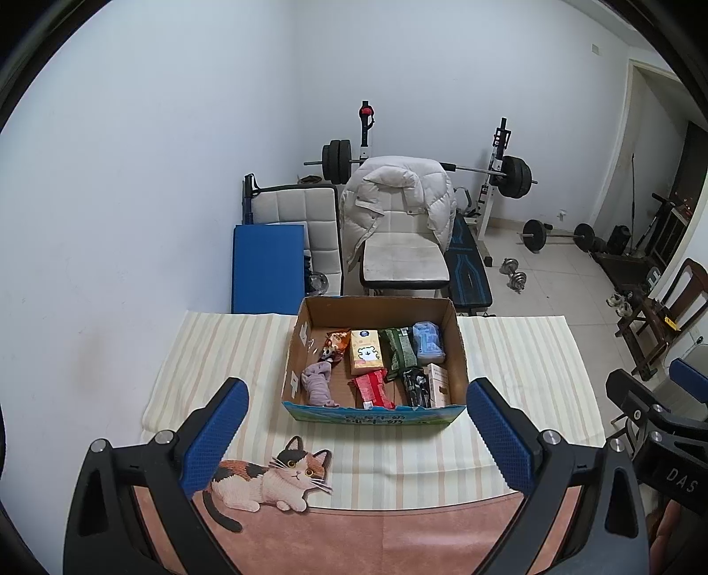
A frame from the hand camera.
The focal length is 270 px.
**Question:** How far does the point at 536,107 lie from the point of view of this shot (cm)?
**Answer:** About 131.5 cm

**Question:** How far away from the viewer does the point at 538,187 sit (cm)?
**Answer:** About 183.8 cm

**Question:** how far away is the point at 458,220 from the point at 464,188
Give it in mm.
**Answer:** About 316 mm

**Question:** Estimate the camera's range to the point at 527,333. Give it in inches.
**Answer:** About 24.2 in

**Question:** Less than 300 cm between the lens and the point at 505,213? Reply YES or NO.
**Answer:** YES

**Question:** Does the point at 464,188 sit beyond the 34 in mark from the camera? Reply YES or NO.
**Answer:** YES

